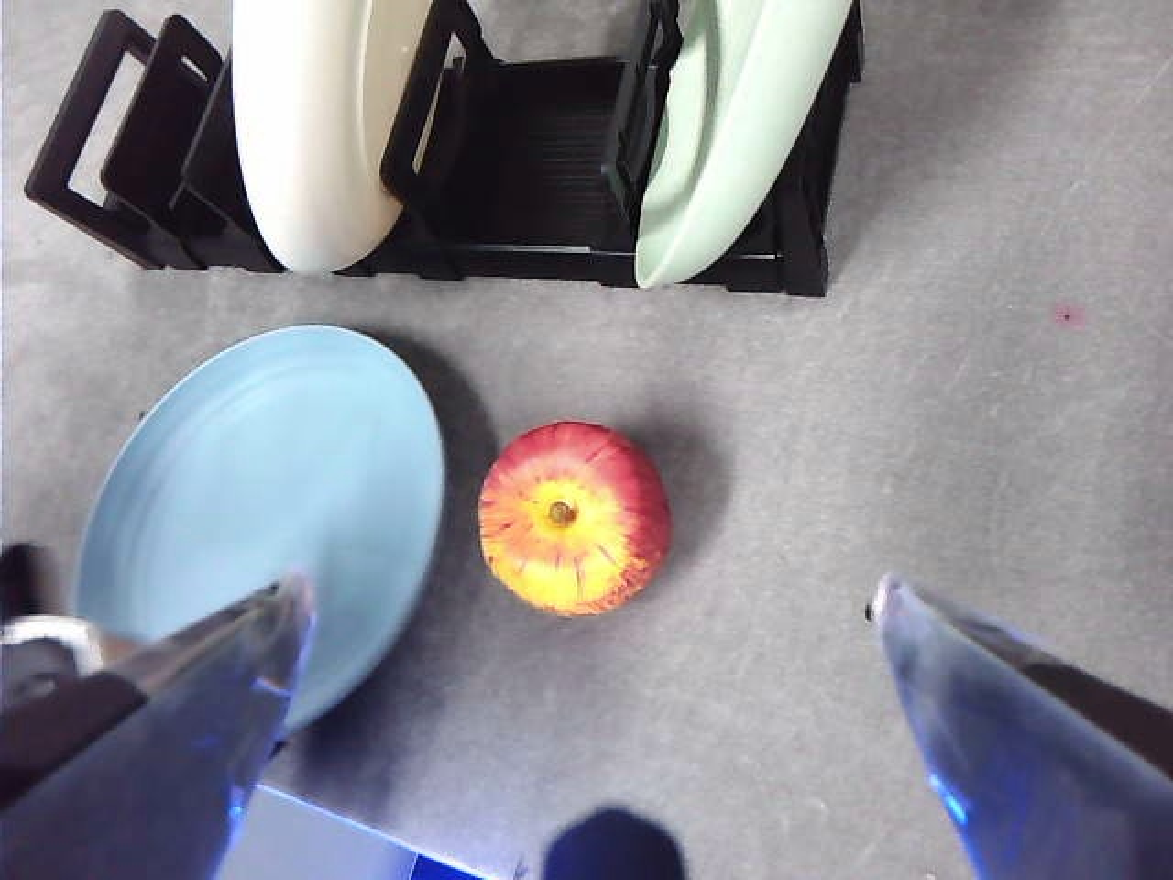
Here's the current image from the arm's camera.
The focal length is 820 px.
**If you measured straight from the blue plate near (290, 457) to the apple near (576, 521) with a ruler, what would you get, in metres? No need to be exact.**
The real-world distance between the blue plate near (290, 457) and the apple near (576, 521) is approximately 0.19 m.

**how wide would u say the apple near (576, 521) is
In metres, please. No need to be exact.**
The apple near (576, 521) measures 0.07 m across.

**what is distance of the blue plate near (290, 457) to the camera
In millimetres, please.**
The blue plate near (290, 457) is at a depth of 414 mm.

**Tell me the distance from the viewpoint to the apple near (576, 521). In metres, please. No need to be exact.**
The apple near (576, 521) is at a depth of 0.29 m.

